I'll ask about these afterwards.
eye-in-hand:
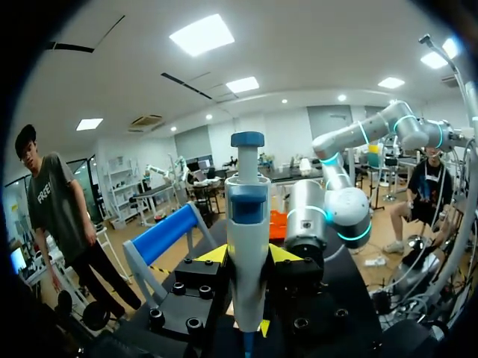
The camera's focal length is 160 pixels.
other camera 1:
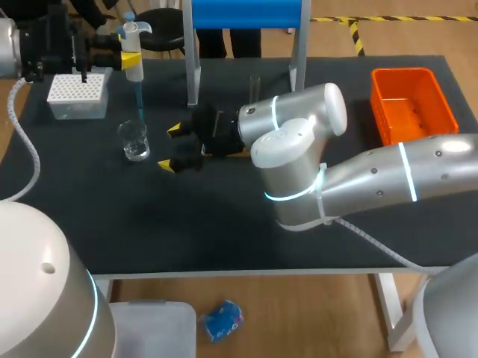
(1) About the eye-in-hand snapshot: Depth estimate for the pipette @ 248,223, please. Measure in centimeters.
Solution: 8 centimeters.
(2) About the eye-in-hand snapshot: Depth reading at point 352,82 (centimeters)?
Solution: 261 centimeters.
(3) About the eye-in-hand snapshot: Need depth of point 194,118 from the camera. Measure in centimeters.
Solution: 444 centimeters.
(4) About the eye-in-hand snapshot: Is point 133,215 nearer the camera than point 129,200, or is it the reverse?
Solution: Point 129,200.
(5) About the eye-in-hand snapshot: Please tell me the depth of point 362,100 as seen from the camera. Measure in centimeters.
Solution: 359 centimeters.
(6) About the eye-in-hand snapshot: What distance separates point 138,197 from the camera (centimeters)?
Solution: 281 centimeters.
